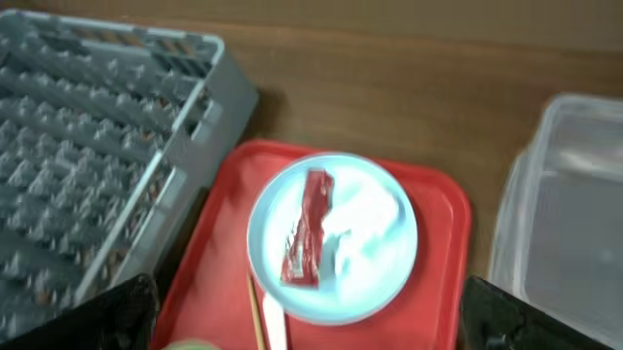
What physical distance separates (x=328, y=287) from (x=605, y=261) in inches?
10.31

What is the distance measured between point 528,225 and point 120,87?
579 mm

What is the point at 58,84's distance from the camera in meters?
0.524

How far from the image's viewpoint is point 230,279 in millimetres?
363

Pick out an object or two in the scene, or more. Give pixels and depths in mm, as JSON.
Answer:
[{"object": "plate", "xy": [370, 244], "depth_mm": 337}]

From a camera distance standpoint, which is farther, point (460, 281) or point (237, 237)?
point (237, 237)

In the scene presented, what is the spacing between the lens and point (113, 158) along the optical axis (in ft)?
1.509

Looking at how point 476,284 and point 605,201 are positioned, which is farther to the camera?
point 605,201

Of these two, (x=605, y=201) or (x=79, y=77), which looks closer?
(x=605, y=201)

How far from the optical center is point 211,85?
369 mm

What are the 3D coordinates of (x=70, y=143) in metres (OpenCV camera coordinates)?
(-0.375, -0.049, 0.493)

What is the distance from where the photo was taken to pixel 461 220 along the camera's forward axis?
1.062ft

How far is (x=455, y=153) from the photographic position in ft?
1.198

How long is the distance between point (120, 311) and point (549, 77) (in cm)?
47.3

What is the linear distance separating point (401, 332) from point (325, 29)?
42.3cm

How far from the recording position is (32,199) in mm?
463

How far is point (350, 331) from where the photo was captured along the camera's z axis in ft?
1.037

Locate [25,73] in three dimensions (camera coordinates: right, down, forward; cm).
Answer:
(-52.7, -18.8, 58.3)
